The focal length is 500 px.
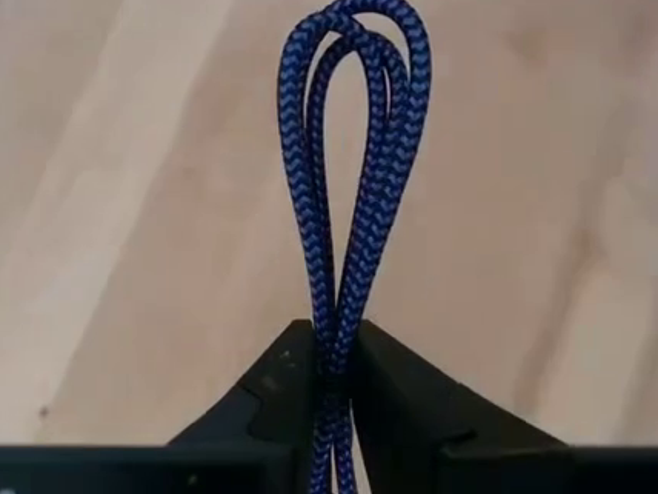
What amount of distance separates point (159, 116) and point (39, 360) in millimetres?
119

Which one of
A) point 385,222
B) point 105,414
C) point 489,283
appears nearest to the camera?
point 385,222

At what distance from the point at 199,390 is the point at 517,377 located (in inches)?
5.48

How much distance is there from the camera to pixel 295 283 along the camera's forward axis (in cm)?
21.7

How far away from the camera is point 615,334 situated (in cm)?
23.2

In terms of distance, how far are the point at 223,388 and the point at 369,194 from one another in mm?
145

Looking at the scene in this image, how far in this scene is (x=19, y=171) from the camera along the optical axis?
20.7cm

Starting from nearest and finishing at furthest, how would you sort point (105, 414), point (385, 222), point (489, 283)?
point (385, 222) < point (105, 414) < point (489, 283)

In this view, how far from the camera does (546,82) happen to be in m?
0.239

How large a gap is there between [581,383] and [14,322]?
25.0 centimetres

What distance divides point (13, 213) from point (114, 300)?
59 millimetres

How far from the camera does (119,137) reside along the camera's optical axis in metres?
0.214

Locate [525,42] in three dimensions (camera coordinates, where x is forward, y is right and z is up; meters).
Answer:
(0.239, 0.089, 0.094)

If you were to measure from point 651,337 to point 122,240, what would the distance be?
23.9 centimetres

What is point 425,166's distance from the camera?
0.749 ft

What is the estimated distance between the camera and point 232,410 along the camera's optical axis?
2.55 inches

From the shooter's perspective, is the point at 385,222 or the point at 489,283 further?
the point at 489,283

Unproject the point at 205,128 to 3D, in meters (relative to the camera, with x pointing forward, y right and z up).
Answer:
(0.219, -0.055, 0.052)

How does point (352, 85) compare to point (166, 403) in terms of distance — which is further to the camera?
point (352, 85)

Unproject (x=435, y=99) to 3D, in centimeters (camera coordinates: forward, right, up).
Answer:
(23.2, 4.8, 6.6)

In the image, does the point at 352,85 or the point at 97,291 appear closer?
the point at 97,291

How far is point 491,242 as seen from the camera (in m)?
0.229

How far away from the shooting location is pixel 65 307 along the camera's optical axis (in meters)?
0.205
